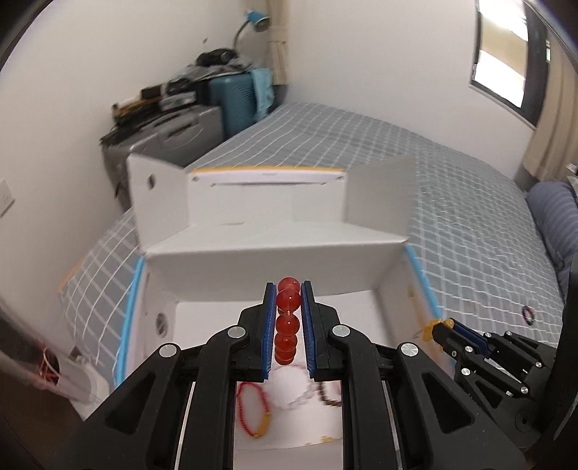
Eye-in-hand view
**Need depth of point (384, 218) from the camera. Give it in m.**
0.322 m

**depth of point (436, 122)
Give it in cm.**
83.4 cm

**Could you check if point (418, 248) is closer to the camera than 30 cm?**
No

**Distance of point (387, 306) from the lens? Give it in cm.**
30.8 cm

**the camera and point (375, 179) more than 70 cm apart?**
No

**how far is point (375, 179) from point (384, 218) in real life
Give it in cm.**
7.3 cm

